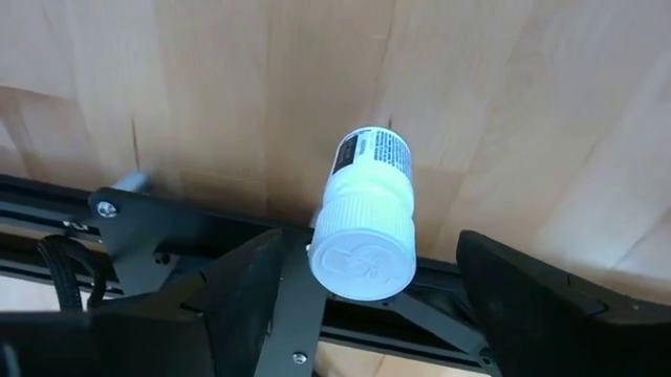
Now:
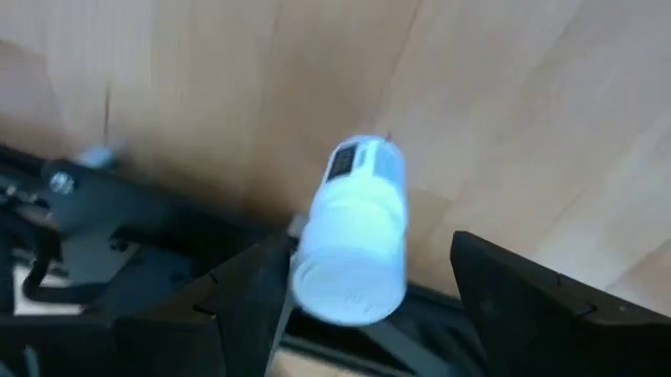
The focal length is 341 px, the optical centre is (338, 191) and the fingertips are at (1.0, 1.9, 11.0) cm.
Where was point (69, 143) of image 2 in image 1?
[109, 175]
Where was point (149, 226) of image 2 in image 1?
[186, 238]
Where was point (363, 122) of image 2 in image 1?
[364, 113]
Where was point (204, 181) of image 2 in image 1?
[230, 191]
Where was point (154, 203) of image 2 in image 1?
[187, 217]
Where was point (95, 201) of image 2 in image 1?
[136, 222]
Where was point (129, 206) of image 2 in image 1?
[166, 223]
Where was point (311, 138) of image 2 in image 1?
[318, 137]
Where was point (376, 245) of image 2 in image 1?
[380, 222]
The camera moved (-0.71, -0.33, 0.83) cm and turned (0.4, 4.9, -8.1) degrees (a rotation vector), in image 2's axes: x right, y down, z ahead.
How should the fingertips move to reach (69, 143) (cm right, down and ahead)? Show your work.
Match in image 1: (109, 175)
Lens distortion: small
Corrected for the turn = (109, 175) rotated by (-0.4, -4.9, 8.1) degrees = (69, 140)
Parallax in y = 140 - 143 = -3 px, too small to triangulate
Estimated depth: about 18.8 cm
Right of the camera: about -15.1 cm
Down from the camera: about -2.7 cm
From the fingertips = (right, down, depth) - fingertips = (-15.1, -2.7, 18.8) - (1.0, 1.9, 11.0) = (-16.1, -4.6, 7.8) cm
Is that point where the fingertips would close? no
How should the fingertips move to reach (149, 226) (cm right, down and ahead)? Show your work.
Match in image 1: (186, 238)
Lens distortion: small
Corrected for the turn = (186, 238) rotated by (-0.4, -4.9, 8.1) degrees = (144, 218)
Parallax in y = 218 - 226 = -8 px, too small to triangulate
Estimated depth: about 15.1 cm
Right of the camera = (x - centre x) * depth / focal length = (149 - 338) * 15.1 / 341 = -8.4 cm
Down from the camera = (y - centre y) * depth / focal length = (226 - 191) * 15.1 / 341 = 1.5 cm
From the fingertips = (right, down, depth) - fingertips = (-8.4, 1.5, 15.1) - (1.0, 1.9, 11.0) = (-9.4, -0.4, 4.1) cm
Is that point where the fingertips would close? no
